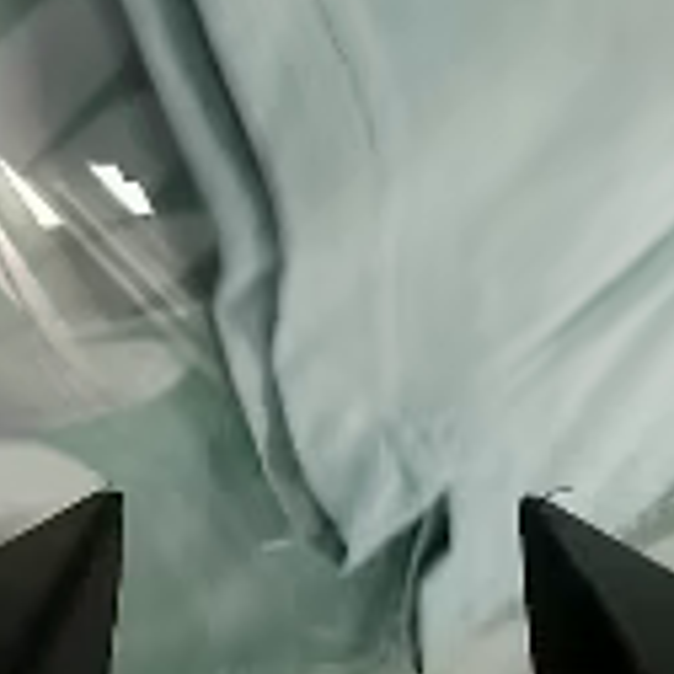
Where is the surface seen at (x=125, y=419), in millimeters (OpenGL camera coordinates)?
(-30, -12, -184)

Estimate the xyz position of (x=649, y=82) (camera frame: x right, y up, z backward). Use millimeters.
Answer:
(54, 44, -221)

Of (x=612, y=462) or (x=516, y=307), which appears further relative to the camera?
(x=612, y=462)

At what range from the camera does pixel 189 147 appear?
0.16 metres

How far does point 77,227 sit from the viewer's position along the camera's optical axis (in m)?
0.15

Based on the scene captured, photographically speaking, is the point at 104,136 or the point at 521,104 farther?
the point at 521,104

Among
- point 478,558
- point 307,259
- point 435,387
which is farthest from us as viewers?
point 478,558

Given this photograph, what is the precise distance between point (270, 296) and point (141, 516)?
0.138 ft

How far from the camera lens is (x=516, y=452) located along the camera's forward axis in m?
0.28

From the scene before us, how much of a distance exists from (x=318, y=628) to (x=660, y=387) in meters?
0.10

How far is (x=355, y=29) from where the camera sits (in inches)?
6.50

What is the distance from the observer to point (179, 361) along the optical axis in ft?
0.60

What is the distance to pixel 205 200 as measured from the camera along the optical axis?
0.17 metres

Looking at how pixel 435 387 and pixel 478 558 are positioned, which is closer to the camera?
pixel 435 387

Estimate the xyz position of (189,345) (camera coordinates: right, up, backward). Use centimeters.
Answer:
(-2.1, -0.1, -18.2)

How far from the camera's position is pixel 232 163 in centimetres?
16.5

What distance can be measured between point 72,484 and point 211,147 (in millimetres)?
55

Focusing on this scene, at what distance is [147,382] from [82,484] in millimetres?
19

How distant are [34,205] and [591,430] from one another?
0.18 metres

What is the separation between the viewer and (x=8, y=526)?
181 mm

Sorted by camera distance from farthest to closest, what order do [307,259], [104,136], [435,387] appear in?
[435,387] > [307,259] > [104,136]

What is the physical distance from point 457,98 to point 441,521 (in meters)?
0.12

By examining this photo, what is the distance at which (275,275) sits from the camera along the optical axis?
0.609ft
